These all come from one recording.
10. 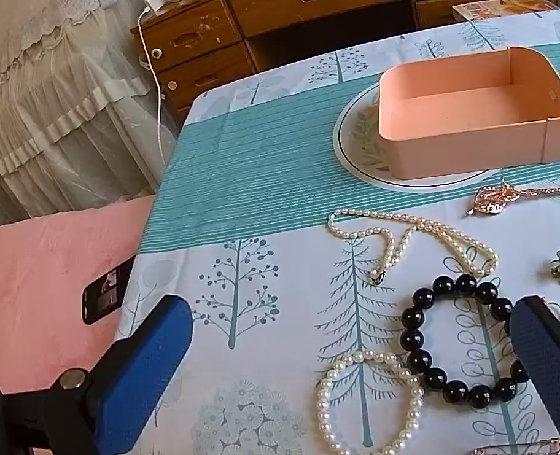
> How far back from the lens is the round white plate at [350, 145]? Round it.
37 centimeters
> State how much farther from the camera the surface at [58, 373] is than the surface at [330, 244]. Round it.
22 centimeters
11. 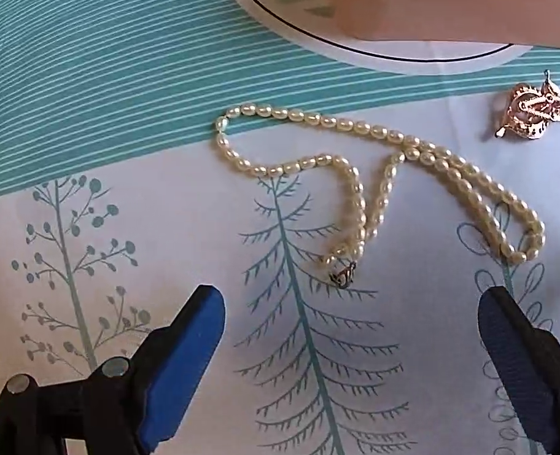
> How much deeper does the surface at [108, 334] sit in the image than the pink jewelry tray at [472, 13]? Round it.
3 centimeters
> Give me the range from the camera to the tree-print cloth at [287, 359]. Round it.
14 centimeters
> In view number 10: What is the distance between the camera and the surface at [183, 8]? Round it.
95 centimeters
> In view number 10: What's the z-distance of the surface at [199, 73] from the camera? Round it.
112 centimeters
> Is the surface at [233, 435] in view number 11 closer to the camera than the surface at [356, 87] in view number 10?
Yep
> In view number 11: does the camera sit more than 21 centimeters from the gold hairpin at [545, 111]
Nope
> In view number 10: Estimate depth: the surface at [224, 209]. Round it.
39 centimeters
